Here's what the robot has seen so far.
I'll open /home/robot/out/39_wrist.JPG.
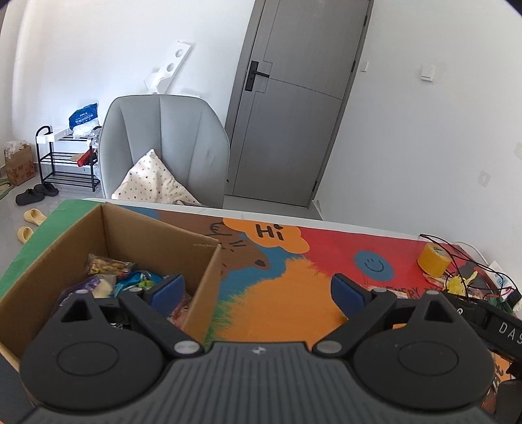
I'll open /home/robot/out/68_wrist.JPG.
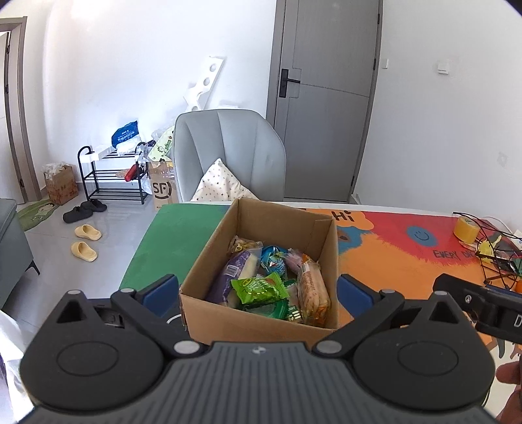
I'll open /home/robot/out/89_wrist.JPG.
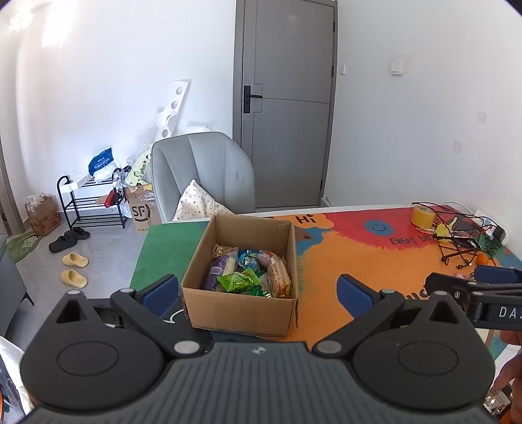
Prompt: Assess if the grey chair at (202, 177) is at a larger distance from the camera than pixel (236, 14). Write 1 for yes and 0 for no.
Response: 0

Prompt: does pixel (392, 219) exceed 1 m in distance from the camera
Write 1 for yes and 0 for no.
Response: 0

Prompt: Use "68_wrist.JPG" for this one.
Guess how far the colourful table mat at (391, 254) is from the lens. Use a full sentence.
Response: In camera coordinates, the colourful table mat at (391, 254) has a depth of 0.44 m.

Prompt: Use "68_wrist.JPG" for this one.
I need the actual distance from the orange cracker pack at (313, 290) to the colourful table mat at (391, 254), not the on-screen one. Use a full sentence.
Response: A straight line from the orange cracker pack at (313, 290) to the colourful table mat at (391, 254) would be 0.29 m long.

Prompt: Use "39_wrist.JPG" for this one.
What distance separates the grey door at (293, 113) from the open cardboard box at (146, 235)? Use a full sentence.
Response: Measured in 3D, the distance from the grey door at (293, 113) to the open cardboard box at (146, 235) is 1.71 m.

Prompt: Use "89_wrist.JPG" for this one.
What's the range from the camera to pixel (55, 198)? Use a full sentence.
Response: The camera is separated from pixel (55, 198) by 1.82 m.

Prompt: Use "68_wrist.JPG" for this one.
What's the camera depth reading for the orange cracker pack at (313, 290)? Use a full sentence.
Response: Seen from the camera, the orange cracker pack at (313, 290) lies at a depth of 0.25 m.

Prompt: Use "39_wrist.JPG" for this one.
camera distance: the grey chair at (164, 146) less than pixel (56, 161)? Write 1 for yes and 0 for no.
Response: 1

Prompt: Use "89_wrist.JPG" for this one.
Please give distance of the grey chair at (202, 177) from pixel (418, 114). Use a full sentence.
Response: distance from the grey chair at (202, 177) to pixel (418, 114) is roughly 1.14 m

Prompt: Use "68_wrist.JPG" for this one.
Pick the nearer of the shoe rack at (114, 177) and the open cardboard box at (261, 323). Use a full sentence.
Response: Of the shoe rack at (114, 177) and the open cardboard box at (261, 323), the shallower in depth is the open cardboard box.

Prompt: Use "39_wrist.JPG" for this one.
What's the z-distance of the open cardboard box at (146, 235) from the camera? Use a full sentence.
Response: The z-distance from the camera to the open cardboard box at (146, 235) is 0.25 m.

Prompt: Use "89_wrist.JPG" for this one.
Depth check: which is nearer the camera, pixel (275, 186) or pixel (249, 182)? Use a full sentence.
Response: Comparing pixel (275, 186) with pixel (249, 182), the nearer to the camera is pixel (249, 182).

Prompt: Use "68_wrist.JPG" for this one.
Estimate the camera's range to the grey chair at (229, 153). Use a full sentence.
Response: The grey chair at (229, 153) has a depth from the camera of 0.93 m.

